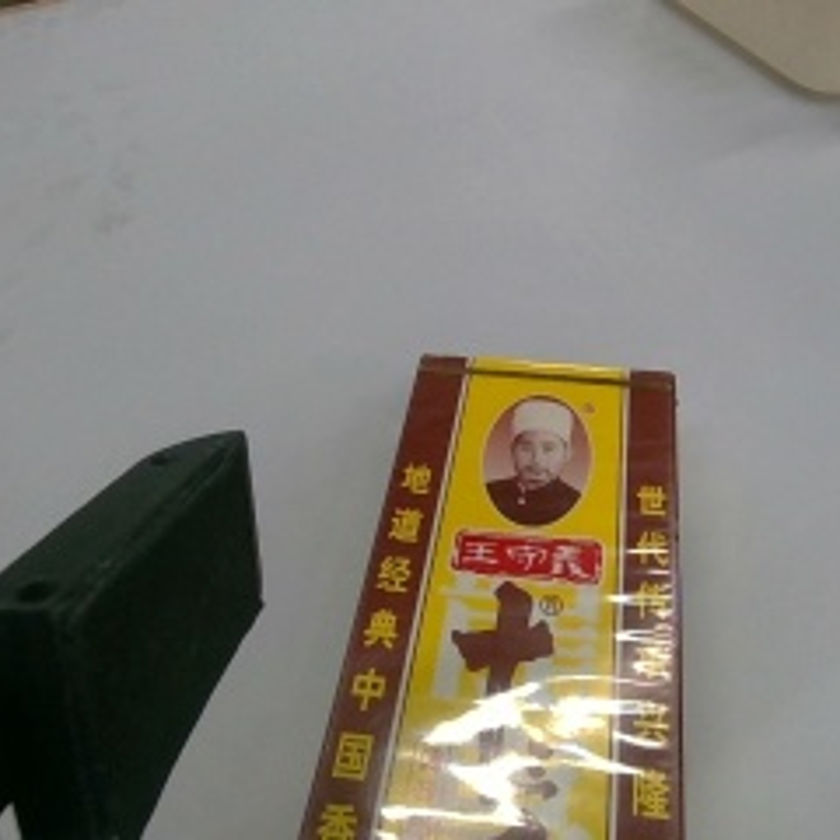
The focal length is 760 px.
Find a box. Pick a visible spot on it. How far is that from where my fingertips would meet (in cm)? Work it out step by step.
Where the fingertips would meet: at (569, 470), depth ≈ 11.4 cm
Box: at (502, 740), depth ≈ 12.4 cm
Forward = object depth − fingertip depth = 12.4 − 11.4 = 1.0 cm
Right of the fingertips ≈ -1.0 cm
Down from the fingertips ≈ 4.5 cm
Straight-line distance = √(forward² + right² + down²) = √(1.0² + (-1.0)² + 4.5²) = 4.7 cm
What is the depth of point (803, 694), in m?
0.150
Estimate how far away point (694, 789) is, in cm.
14.0
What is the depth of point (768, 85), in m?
0.294
